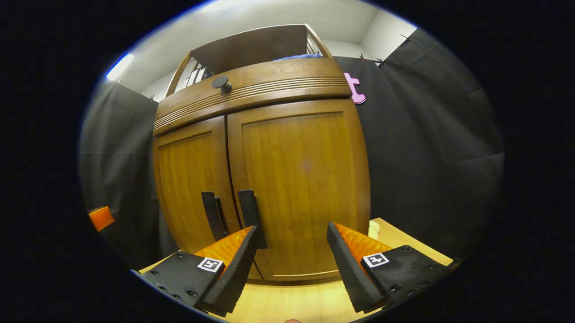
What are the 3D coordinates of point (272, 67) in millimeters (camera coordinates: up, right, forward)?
(282, -41, 284)

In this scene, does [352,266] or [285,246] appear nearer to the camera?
[352,266]

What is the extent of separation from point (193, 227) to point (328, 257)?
35.3cm

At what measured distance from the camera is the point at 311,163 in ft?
0.878

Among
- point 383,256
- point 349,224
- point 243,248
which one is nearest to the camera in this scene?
point 383,256

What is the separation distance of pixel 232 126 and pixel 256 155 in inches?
3.59

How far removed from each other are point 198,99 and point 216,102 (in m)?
0.068

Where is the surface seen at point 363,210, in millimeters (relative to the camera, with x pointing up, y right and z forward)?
(-107, 156, 257)

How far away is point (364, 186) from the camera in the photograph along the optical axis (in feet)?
0.842

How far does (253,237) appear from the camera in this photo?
126mm

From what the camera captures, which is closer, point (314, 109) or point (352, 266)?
point (352, 266)

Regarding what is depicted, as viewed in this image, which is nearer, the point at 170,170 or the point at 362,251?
the point at 362,251

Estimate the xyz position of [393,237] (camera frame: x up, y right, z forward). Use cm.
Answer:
(-41.9, 53.3, 48.8)

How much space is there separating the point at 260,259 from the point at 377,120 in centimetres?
101.1

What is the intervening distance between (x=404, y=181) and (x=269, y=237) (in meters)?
0.937

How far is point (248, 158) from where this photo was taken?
27.8 cm

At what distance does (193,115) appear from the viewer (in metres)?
0.281

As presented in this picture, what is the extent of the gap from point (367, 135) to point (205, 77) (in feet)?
3.054

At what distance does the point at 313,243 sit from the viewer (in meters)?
0.268

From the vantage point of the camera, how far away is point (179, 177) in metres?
0.291

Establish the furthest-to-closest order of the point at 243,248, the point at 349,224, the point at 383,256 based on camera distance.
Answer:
the point at 349,224, the point at 243,248, the point at 383,256

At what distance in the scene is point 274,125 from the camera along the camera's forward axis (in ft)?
0.898

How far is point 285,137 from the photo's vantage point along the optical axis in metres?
0.272
